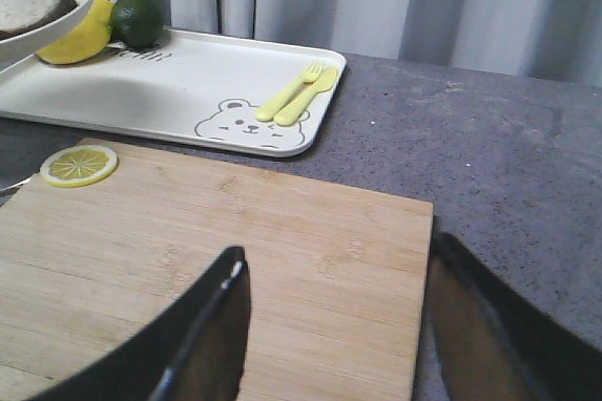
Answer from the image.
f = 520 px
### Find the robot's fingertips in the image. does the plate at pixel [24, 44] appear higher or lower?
Higher.

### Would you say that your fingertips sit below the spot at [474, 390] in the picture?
No.

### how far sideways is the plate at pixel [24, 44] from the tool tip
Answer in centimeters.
Left: 22.2 cm.

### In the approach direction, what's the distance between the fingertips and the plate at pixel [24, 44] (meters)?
0.268 m.

